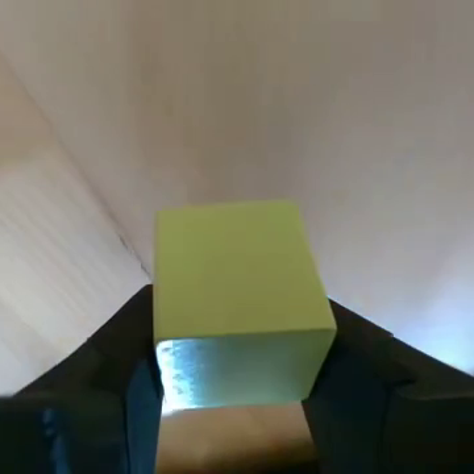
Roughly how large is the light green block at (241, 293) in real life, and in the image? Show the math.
Real size ≈ 4.3 cm
Opposite edges: (235, 202), (250, 405)
Size in pixels = √((250 − 235)² + (405 − 202)²) = 204 px
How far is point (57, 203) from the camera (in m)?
0.10
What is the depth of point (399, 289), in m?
0.13
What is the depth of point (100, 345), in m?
0.07
